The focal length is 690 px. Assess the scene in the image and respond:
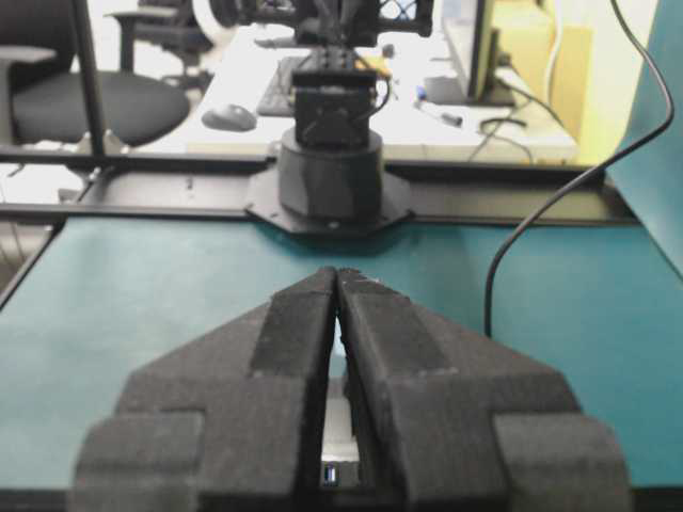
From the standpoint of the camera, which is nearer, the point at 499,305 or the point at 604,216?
the point at 499,305

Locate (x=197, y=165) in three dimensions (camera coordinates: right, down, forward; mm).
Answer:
(-170, -119, 845)

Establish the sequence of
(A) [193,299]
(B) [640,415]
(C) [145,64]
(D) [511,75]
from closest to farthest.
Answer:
(B) [640,415], (A) [193,299], (D) [511,75], (C) [145,64]

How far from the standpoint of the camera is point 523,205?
0.80 metres

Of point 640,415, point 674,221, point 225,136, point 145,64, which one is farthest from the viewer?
point 145,64

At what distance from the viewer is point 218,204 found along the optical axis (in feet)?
2.55

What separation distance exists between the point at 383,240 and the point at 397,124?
0.44m

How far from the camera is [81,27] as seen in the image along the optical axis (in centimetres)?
76.2

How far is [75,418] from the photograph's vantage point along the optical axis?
18.78 inches

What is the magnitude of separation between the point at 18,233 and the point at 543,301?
542 mm

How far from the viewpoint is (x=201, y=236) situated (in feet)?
2.32

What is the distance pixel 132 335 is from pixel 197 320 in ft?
0.18

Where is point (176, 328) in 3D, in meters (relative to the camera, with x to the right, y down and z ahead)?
(-0.132, 0.053, 0.570)

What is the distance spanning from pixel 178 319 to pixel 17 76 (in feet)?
4.62

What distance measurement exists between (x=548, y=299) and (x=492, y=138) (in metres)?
0.50

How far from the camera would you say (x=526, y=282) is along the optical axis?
667 millimetres

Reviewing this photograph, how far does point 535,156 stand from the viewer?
107.5cm

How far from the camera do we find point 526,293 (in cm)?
64.8

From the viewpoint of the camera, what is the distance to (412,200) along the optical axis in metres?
0.80

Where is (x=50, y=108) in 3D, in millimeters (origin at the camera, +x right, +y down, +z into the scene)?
(-665, -361, 1608)

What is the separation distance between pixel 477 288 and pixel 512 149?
1.549 ft

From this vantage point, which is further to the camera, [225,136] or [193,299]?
[225,136]

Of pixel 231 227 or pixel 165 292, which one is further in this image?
pixel 231 227
